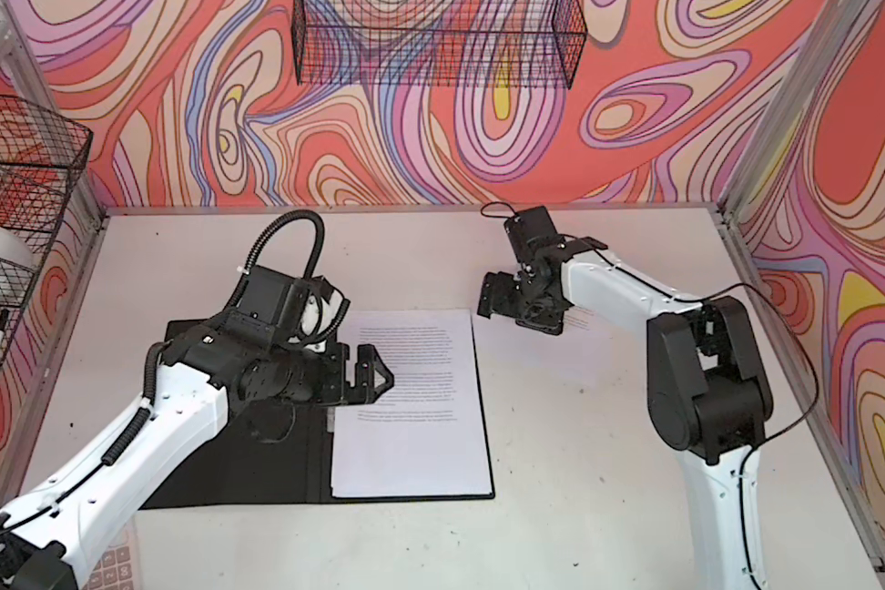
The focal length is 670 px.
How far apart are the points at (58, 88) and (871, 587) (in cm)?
134.2
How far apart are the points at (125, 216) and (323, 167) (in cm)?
38.9
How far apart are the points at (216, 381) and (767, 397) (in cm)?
49.5
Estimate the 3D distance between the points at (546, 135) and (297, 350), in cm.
68.1
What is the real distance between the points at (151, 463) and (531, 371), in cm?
62.3
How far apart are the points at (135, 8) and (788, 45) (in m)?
1.002
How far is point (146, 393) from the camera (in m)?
0.522
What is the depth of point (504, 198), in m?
1.278
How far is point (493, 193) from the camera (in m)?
1.263
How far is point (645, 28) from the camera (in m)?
1.026
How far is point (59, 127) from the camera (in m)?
0.867
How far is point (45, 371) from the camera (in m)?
1.066
